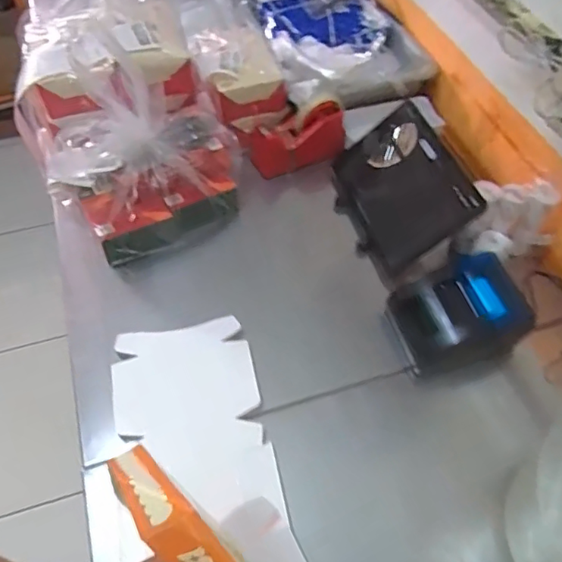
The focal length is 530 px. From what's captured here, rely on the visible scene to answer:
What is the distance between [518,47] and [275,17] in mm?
475

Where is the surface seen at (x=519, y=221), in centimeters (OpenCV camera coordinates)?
(34.7, -8.6, 77.1)

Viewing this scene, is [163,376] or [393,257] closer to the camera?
[163,376]

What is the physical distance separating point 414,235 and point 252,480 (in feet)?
1.325

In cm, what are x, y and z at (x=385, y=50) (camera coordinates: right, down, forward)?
(18.5, -40.7, 93.7)

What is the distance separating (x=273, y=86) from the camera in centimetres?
87.5

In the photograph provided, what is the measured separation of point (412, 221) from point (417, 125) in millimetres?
148

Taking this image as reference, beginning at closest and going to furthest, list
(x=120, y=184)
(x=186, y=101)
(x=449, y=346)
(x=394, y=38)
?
(x=449, y=346) < (x=120, y=184) < (x=186, y=101) < (x=394, y=38)

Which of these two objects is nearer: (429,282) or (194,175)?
(429,282)

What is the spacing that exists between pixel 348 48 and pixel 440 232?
42.7cm

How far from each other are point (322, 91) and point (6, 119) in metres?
1.797

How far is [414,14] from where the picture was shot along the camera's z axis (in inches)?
38.40

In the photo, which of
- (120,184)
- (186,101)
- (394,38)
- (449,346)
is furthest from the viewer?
(394,38)

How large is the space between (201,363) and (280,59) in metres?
0.562

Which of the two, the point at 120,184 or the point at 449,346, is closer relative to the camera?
the point at 449,346

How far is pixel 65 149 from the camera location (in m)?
0.629

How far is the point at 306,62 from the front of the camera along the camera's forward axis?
88.7cm

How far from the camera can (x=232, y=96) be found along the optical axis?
0.866 m

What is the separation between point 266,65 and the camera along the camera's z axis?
0.886 metres

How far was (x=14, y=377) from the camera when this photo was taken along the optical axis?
1.652 m

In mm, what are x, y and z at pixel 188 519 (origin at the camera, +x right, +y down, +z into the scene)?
(-48, 124, 277)

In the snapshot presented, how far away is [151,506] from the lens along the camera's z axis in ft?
0.916

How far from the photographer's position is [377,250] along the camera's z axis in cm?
80.5
